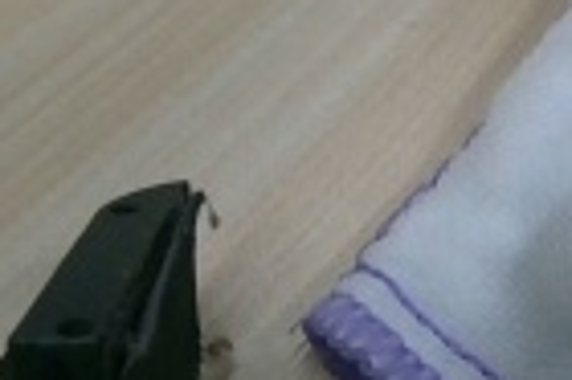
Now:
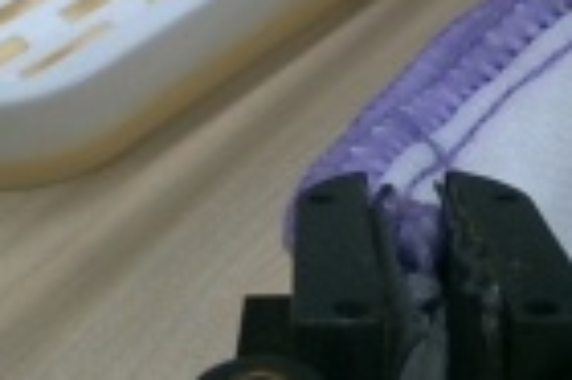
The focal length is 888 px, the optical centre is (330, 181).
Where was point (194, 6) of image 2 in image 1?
out of view
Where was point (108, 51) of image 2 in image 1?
out of view
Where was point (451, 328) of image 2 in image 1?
on the gripper
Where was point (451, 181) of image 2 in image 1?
on the gripper
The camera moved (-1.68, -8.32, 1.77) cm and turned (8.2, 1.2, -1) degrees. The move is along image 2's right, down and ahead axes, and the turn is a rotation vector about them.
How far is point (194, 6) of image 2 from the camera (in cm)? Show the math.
In image 1: out of view, so can't triangulate
Depth ~ 16.8 cm
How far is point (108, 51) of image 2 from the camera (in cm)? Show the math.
In image 1: out of view, so can't triangulate
Depth ~ 15.9 cm
